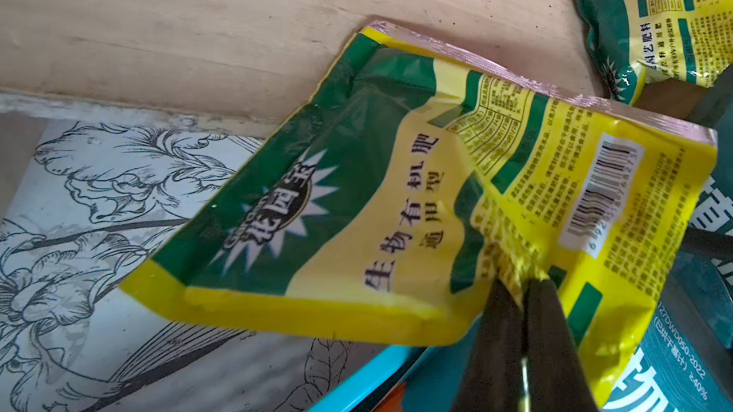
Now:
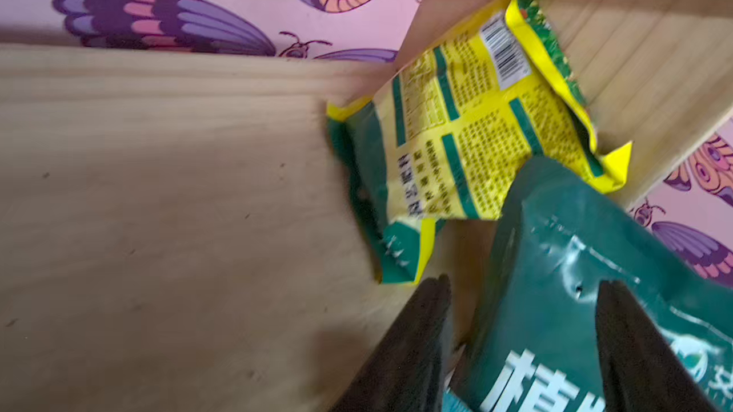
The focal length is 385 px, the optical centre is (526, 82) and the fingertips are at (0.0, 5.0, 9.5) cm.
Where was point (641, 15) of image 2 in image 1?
out of view
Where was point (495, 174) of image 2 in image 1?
[717, 55]
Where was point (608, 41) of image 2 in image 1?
out of view
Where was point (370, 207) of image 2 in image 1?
[604, 54]
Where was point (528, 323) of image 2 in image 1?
[717, 158]
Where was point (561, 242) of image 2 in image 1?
out of view
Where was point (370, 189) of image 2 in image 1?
[609, 41]
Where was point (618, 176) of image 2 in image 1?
out of view
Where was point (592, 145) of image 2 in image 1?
out of view
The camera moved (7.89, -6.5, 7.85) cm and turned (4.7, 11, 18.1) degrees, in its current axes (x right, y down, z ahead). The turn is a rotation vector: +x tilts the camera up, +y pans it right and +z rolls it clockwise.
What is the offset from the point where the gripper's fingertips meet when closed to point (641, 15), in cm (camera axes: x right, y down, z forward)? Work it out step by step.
Same point in image 1: out of view, so can't triangulate
Depth ~ 16.6 cm
Right of the camera ~ 5.0 cm
Down from the camera ~ -2.7 cm
From the fingertips = (right, down, depth) - fingertips = (5.0, -2.7, 16.6) - (0.0, 5.0, 9.5) = (5.0, -7.7, 7.1) cm
Between the fingers? no
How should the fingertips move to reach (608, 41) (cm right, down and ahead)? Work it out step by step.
Same point in image 1: out of view, so can't triangulate
Depth ~ 17.7 cm
Right of the camera = (x - centre x) * depth / focal length = (608 - 526) * 17.7 / 385 = 3.8 cm
Down from the camera = (y - centre y) * depth / focal length = (41 - 82) * 17.7 / 385 = -1.9 cm
From the fingertips = (right, down, depth) - fingertips = (3.8, -1.9, 17.7) - (0.0, 5.0, 9.5) = (3.8, -6.9, 8.2) cm
Between the fingers? no
